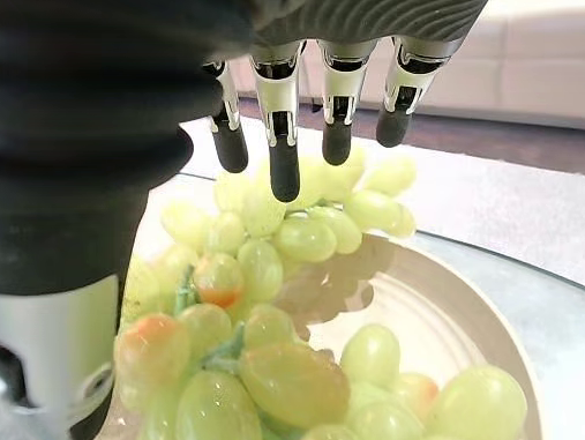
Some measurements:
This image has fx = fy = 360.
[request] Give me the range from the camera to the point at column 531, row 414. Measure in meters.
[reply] approximately 0.145 m
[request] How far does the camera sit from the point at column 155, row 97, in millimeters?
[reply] approximately 54 mm
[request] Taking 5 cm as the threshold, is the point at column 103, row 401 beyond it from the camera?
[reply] yes
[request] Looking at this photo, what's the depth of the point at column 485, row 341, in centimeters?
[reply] approximately 17.8 cm
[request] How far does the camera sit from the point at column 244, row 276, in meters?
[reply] approximately 0.197 m
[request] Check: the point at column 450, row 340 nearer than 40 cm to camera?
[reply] yes
